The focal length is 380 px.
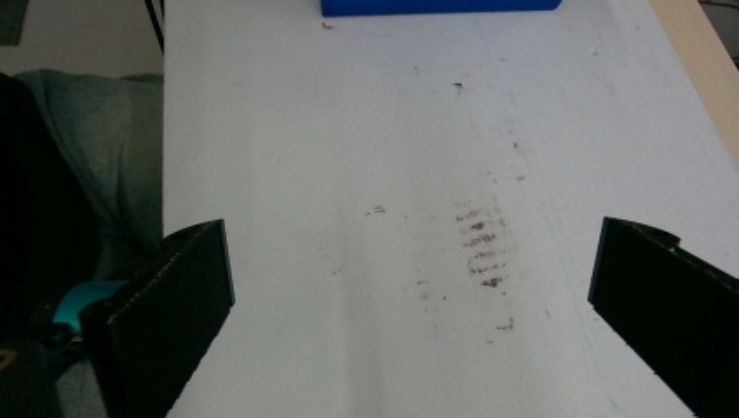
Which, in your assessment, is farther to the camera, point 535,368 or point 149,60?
point 149,60

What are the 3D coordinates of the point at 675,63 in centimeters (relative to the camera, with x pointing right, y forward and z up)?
(31.7, 38.8, 15.0)

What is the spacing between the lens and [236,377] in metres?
0.254

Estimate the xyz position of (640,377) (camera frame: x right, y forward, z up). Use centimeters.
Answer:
(20.2, 27.9, -12.6)

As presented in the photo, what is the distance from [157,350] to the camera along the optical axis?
0.221 feet

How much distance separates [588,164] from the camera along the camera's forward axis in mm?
336

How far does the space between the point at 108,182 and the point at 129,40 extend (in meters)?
0.974

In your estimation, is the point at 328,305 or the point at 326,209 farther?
the point at 326,209

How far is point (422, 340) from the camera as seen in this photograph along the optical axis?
27.3 centimetres

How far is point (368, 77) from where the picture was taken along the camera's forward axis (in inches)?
13.52

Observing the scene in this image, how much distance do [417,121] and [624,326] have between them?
10.61 inches

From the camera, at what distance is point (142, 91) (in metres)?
0.400

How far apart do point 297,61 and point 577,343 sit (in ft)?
1.077

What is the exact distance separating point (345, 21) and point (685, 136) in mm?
343

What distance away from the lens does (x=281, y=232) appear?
290 millimetres

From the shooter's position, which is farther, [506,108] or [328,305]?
[506,108]

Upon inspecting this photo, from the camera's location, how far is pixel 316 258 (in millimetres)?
286
